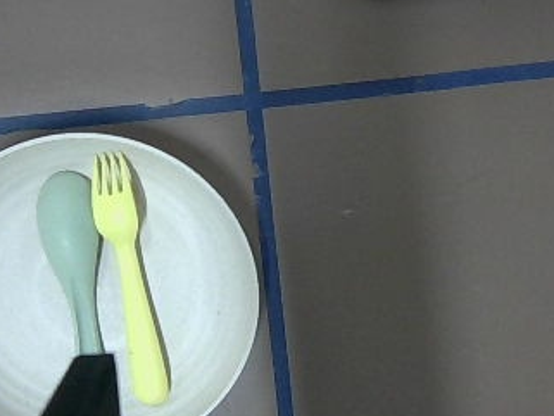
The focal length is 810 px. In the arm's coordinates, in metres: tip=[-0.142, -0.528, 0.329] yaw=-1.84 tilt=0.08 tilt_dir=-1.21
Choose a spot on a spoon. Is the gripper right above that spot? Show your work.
Spoon: pixel (69, 239)
Where the gripper would land: (296, 155)
Error right in the image ≈ -0.132 m
Error up in the image ≈ -0.043 m
Image right, in the arm's axes = (cos(yaw), sin(yaw)) = (cos(-1.84), sin(-1.84)) = (-0.266, -0.964)
Image up, in the arm's axes = (-sin(yaw), cos(yaw)) = (0.964, -0.266)
Move = error right × image right + error up × image up = -0.132 × (-0.266, -0.964) + (-0.043) × (0.964, -0.266) = (-0.006, 0.139) m
Target = tip + move = (-0.142, -0.528) + (-0.006, 0.139) = (-0.148, -0.389) m
Distance to move = √((-0.006)² + 0.139²) = 0.139 m
Lined up (within 0.02 m)? 0.139 ≥ 0.02, so no
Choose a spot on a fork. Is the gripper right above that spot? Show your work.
Fork: pixel (111, 183)
Where the gripper would land: (296, 155)
Error right in the image ≈ -0.107 m
Error up in the image ≈ -0.012 m
Image right, in the arm's axes = (cos(yaw), sin(yaw)) = (cos(-1.84), sin(-1.84)) = (-0.266, -0.964)
Image up, in the arm's axes = (-sin(yaw), cos(yaw)) = (0.964, -0.266)
Move = error right × image right + error up × image up = -0.107 × (-0.266, -0.964) + (-0.012) × (0.964, -0.266) = (0.017, 0.106) m
Target = tip + move = (-0.142, -0.528) + (0.017, 0.106) = (-0.125, -0.422) m
Distance to move = √(0.017² + 0.106²) = 0.107 m
Lined up (within 0.02 m)? 0.107 ≥ 0.02, so no
